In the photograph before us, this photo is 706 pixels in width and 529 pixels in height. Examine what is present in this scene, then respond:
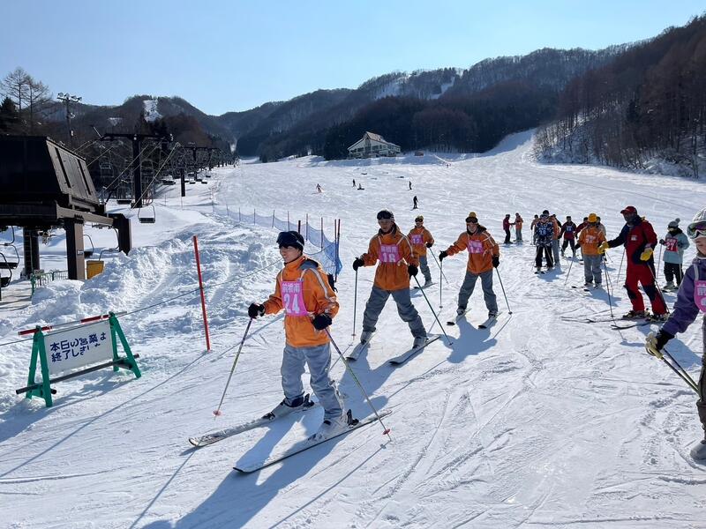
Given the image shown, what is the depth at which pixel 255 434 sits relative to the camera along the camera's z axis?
4320 mm

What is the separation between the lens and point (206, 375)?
19.5ft

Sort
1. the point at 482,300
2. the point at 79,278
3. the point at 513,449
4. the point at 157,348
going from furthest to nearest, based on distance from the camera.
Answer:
the point at 79,278 → the point at 482,300 → the point at 157,348 → the point at 513,449

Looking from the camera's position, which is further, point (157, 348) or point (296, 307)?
point (157, 348)

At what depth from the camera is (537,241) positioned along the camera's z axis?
13.6 meters

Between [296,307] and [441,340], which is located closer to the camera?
[296,307]

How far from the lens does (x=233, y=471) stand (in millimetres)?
3744

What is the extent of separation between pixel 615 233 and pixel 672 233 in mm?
12254

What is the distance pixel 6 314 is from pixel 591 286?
42.7ft

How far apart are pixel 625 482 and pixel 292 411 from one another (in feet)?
9.32

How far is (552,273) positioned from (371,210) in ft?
72.1

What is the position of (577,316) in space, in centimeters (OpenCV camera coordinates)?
(393, 90, 837)

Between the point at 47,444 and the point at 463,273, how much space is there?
11.0 meters

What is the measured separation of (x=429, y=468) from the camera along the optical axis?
3.71 metres

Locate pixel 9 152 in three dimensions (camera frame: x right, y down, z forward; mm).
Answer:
(-9254, -3029, 12867)

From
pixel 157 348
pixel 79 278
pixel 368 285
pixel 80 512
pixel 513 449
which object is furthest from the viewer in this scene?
pixel 79 278

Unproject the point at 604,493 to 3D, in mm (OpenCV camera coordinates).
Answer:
(1753, 1594, 3326)

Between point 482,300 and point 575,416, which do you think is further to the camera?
point 482,300

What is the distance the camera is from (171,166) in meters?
56.0

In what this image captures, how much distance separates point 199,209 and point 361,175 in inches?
1077

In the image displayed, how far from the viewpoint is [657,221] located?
24750mm

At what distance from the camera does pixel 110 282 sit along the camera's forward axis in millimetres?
11242

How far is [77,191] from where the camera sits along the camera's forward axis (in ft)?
47.9
